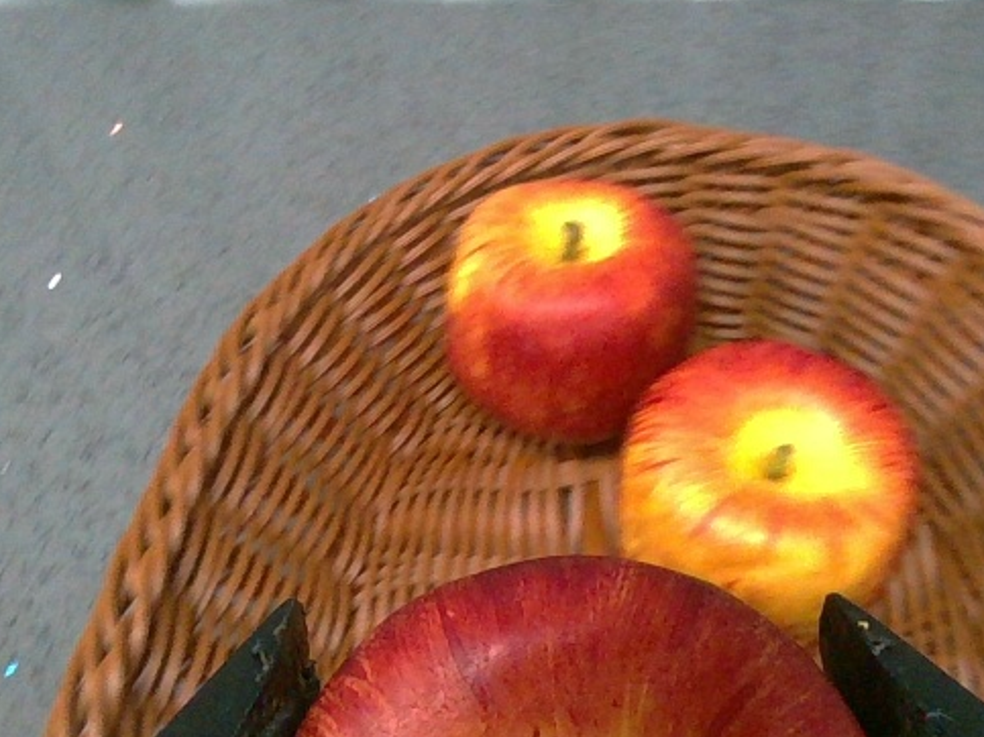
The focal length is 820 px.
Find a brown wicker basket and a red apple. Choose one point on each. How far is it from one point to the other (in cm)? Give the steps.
Brown wicker basket: at (333, 477), depth ~ 23.5 cm
Red apple: at (767, 459), depth ~ 17.5 cm
Gap across the image ~ 10.4 cm
Depth gap = 23.5 - 17.5 = 6.0 cm
Distance = sqrt(gap across the image**2 + depth gap**2) = sqrt(10.4**2 + 6.0**2) = 12.0 cm
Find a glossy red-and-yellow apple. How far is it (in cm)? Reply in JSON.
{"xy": [563, 733], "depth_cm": 7.2}
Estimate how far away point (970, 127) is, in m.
0.343
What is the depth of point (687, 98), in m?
0.370
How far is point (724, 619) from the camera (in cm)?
7.7
